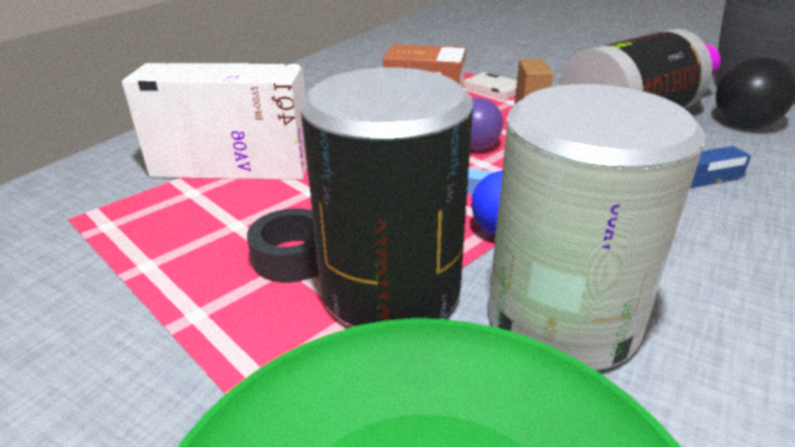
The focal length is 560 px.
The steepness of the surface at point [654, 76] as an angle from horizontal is 60°.
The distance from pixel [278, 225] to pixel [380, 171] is 0.13 meters.
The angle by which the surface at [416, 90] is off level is 0°.
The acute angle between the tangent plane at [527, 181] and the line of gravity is 0°.
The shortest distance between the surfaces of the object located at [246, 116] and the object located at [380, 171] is 0.10 meters.
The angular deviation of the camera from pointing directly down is 57°.
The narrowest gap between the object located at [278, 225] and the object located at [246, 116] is 0.07 meters.
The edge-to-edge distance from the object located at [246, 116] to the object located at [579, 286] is 0.17 meters.
